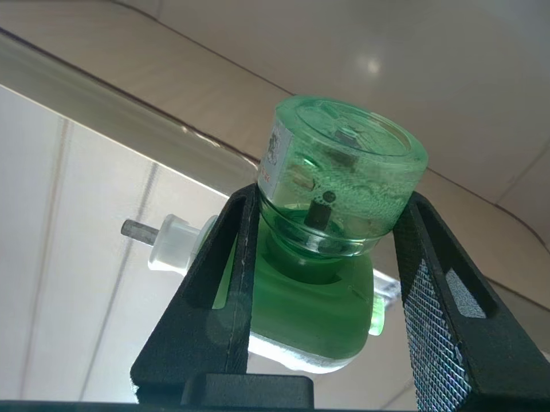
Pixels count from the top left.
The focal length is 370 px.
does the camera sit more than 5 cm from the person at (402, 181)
I can't answer that: there isn't a person in the photo.
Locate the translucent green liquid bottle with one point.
(340, 177)
